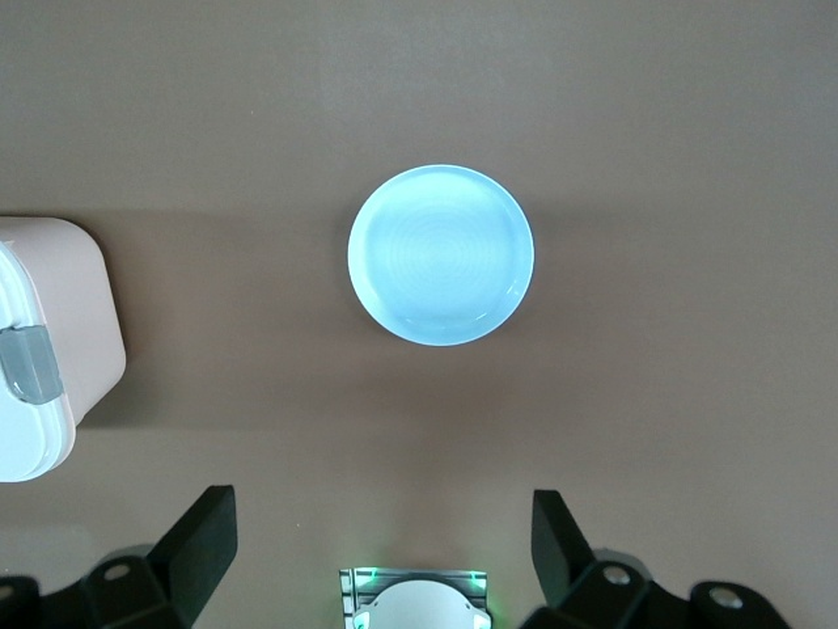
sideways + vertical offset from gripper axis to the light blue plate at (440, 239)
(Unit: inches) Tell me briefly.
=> Move 1.3 in right and 3.8 in up.
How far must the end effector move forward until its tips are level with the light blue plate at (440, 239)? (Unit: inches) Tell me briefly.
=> 14.2 in forward.
